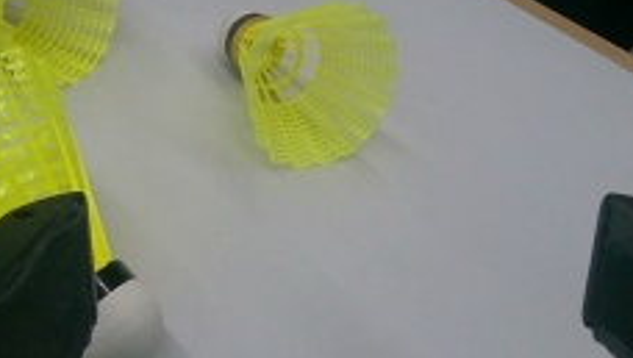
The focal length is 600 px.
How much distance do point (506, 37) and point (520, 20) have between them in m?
0.039

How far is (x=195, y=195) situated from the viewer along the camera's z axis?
0.207 metres

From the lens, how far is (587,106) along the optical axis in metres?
0.350

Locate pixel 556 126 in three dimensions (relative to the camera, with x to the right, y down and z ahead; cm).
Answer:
(12.5, -2.8, 32.1)

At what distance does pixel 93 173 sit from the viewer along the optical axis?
0.201m

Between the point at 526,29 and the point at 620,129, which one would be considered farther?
the point at 526,29

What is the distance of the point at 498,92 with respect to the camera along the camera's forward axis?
33.1cm

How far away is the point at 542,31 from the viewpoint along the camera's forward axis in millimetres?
417

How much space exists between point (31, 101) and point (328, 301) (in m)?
0.104

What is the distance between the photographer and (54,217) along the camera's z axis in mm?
83

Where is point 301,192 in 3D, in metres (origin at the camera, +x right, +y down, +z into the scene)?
(-0.006, 0.005, 0.225)

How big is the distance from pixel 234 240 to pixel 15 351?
0.130m

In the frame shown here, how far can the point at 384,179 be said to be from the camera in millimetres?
245

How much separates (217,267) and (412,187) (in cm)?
9.5

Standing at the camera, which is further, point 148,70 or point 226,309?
point 148,70

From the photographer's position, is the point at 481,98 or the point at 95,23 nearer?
the point at 95,23

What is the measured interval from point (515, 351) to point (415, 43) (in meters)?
0.202

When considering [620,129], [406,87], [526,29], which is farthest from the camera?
[526,29]

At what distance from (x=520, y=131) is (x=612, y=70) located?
0.456 ft

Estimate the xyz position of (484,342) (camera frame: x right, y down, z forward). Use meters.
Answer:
(0.054, 0.053, 0.196)

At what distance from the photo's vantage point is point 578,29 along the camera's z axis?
507 millimetres

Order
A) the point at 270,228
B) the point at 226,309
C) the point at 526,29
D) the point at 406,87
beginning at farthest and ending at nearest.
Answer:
the point at 526,29
the point at 406,87
the point at 270,228
the point at 226,309

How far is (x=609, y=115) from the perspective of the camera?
350 mm
